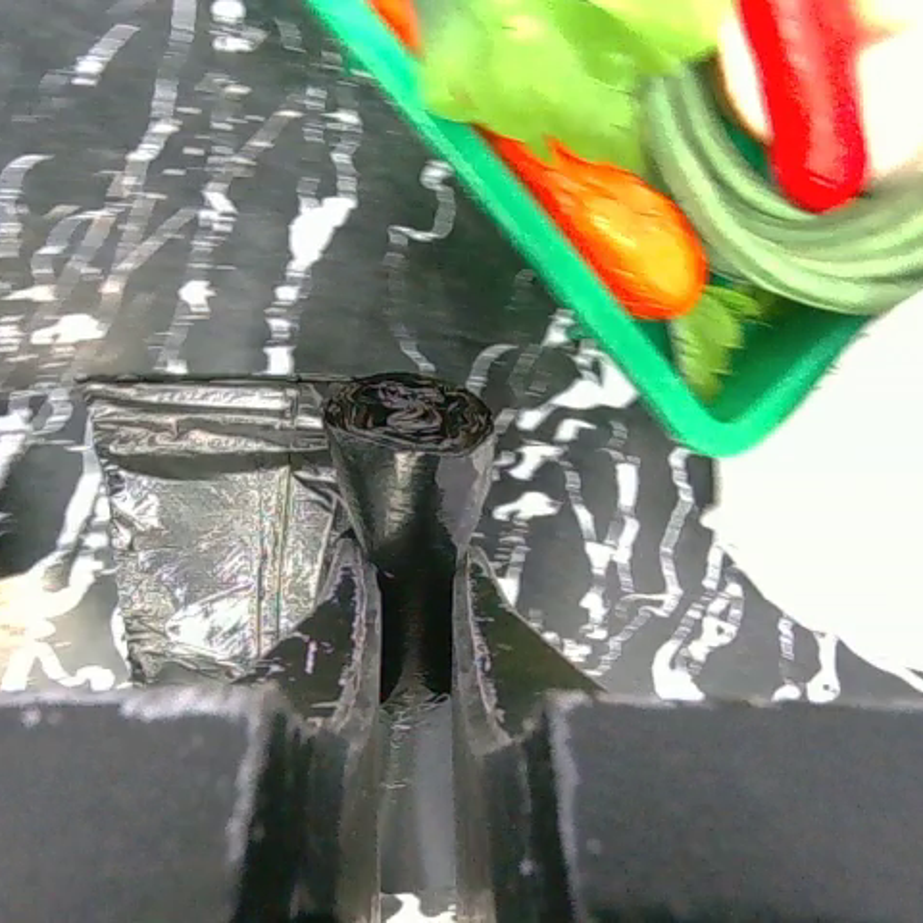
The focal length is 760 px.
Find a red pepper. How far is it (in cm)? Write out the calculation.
Location: (802, 39)
Edge pixels: (765, 109), (856, 90)
Size in the image = √((856 - 765)² + (109 - 90)²) = 93 px
Physical size ≈ 2.8 cm
Distance from the camera = focal length · physical size / size in the image = 760 · 2.8 / 93 = 22.9 cm
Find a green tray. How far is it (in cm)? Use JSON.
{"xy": [785, 356], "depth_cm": 25.0}
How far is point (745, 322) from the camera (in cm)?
26.5
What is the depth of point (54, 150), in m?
0.279
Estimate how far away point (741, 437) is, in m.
0.242
